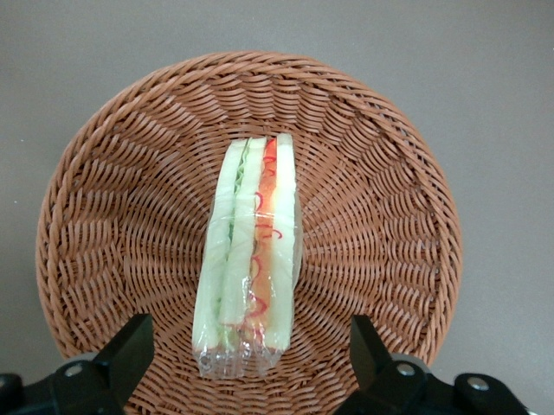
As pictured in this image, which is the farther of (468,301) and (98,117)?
(468,301)

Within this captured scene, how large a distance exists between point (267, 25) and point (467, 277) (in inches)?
10.70

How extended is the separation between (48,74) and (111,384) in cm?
25.7

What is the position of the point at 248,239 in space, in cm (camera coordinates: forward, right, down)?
(18.4, -1.7, 1.5)

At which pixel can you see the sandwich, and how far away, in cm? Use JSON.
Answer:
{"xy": [252, 255], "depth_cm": 17.8}

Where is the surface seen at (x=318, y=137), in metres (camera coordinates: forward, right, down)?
(0.265, 0.030, -0.058)

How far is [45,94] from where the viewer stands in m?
0.26

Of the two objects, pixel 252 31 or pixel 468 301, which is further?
pixel 468 301

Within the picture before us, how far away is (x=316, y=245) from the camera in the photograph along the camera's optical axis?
268 millimetres

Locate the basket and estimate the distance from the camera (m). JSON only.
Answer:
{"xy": [113, 216], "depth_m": 0.261}

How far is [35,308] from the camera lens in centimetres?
28.5

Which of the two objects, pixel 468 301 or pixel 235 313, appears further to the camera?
pixel 468 301

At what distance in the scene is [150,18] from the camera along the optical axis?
0.853ft

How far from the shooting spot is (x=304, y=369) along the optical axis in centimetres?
28.2

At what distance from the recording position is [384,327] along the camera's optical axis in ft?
0.88

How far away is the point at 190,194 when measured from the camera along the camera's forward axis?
261mm

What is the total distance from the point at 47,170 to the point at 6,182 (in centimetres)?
3.4

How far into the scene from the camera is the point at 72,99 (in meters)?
0.27

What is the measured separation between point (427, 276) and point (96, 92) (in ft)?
0.95
